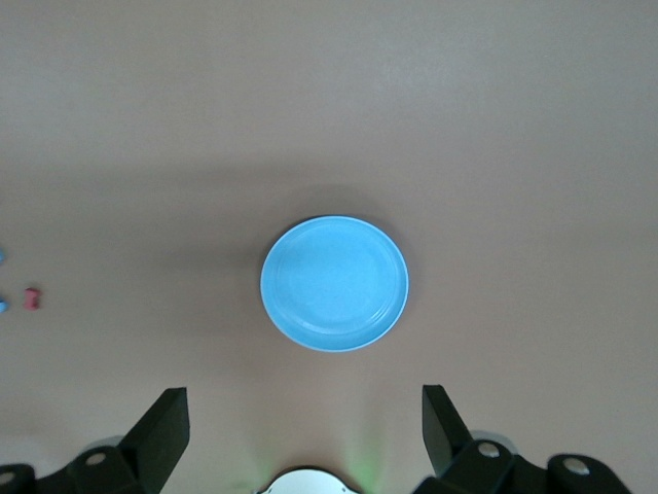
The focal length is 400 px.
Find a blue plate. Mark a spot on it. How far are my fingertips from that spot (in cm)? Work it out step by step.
Where the fingertips would meet: pixel (305, 393), depth ≈ 16.4 cm
Blue plate: pixel (334, 277), depth ≈ 55.0 cm
Ahead = object depth - fingertip depth = 55.0 - 16.4 = 38.6 cm
Right of the fingertips ≈ 1.5 cm
Down from the fingertips ≈ -2.0 cm
Straight-line distance = √(ahead² + right² + down²) = √(38.6² + 1.5² + (-2.0)²) = 38.7 cm
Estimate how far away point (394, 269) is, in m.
0.538
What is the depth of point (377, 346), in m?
0.590
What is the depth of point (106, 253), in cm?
54.5
